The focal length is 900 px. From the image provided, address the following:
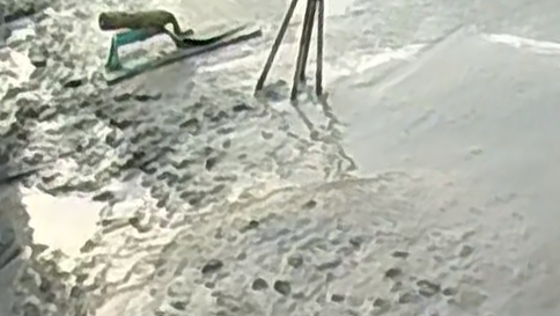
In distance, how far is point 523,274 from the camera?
2.969ft

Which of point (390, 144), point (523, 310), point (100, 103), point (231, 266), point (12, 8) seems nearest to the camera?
point (523, 310)

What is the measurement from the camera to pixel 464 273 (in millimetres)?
920

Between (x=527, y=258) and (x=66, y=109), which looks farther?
(x=66, y=109)

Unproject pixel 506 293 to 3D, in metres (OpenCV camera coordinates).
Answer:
(0.224, 0.134, 0.882)

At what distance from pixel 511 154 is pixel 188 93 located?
578 mm

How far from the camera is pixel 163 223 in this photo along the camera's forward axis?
118.0 cm

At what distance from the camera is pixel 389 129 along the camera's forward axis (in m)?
1.258

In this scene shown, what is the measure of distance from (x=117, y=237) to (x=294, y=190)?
0.796ft

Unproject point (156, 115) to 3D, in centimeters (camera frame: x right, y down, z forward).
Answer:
(-19.8, -6.9, 145.6)

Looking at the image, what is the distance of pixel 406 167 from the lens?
3.758ft

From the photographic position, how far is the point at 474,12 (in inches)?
64.05

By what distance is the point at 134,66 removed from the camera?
64.68 inches

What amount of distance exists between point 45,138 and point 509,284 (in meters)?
0.905

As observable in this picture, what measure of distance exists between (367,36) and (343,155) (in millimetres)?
437

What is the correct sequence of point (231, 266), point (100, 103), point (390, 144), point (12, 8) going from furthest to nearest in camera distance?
1. point (12, 8)
2. point (100, 103)
3. point (390, 144)
4. point (231, 266)

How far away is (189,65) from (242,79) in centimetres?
14.3

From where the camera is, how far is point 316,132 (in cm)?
130.9

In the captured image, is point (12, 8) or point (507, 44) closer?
point (507, 44)

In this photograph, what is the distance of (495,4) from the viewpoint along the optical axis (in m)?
1.653

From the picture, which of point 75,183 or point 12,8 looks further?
point 12,8

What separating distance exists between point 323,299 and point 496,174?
31.5cm

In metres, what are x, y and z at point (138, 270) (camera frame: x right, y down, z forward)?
(-0.167, 0.132, 1.073)
